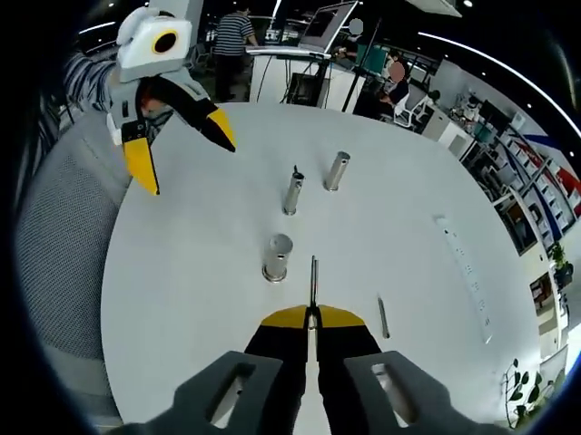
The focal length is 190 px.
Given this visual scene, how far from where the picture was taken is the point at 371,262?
243 mm

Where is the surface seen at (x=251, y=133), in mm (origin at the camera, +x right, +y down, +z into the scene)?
(-107, -188, 366)

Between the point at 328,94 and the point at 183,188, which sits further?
the point at 328,94

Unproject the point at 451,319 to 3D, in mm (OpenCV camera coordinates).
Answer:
(238, 155, 208)

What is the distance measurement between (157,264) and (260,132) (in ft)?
1.059

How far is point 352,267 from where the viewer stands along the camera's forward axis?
0.763ft

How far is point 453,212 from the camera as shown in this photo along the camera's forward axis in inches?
14.94

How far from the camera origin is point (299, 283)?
0.679 ft

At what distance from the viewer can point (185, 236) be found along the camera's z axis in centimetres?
20.6

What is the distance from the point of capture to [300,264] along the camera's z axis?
22.1 cm

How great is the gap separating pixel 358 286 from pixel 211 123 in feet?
0.798

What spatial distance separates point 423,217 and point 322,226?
0.225m

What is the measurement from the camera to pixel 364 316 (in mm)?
197

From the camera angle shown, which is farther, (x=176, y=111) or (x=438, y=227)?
(x=438, y=227)

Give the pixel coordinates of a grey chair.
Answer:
[64,236]

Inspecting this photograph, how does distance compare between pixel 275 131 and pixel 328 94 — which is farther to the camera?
pixel 328 94

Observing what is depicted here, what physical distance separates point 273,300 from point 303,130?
0.375 metres

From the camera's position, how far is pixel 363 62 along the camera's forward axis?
1194mm
